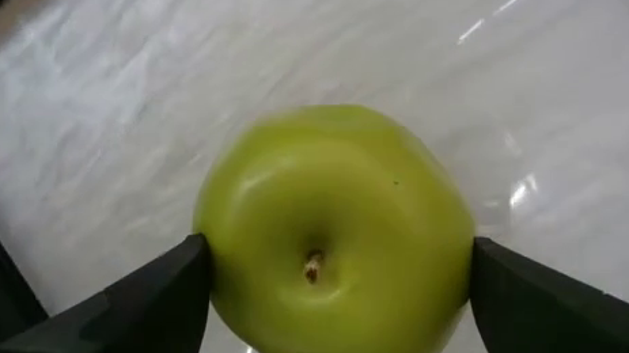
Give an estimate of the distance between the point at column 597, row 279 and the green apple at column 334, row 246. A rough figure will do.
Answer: around 14 centimetres
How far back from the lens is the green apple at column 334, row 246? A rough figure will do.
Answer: around 11 centimetres
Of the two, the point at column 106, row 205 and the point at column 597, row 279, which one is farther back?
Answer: the point at column 106, row 205
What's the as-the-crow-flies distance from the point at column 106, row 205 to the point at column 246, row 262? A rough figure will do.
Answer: around 15 centimetres
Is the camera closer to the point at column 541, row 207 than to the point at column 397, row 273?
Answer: nope
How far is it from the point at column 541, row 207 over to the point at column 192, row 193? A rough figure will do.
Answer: around 16 centimetres
